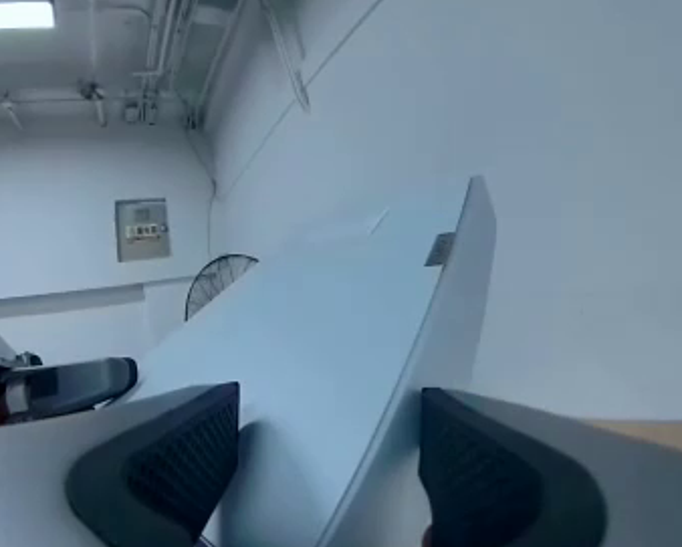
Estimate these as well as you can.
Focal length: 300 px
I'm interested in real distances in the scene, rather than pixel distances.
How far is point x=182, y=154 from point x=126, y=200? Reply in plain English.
As the crow flies, point x=182, y=154 to point x=126, y=200 is 71 cm.
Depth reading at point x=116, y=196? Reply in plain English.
From the lens, point x=116, y=196 is about 223 cm away.
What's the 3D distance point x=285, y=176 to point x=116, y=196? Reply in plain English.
A straight line from point x=285, y=176 to point x=116, y=196 would be 180 cm long.
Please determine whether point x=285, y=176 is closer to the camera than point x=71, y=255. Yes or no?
Yes
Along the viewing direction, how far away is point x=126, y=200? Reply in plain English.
The image puts point x=126, y=200 at a depth of 228 cm.
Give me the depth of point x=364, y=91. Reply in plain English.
From the viewpoint of this photo, point x=364, y=91 is 100 cm away.
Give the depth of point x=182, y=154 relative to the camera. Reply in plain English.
Looking through the camera, point x=182, y=154 is about 260 cm away.
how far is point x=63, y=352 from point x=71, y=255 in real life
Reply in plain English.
distance from point x=71, y=255 to point x=63, y=352 is roughly 80 cm
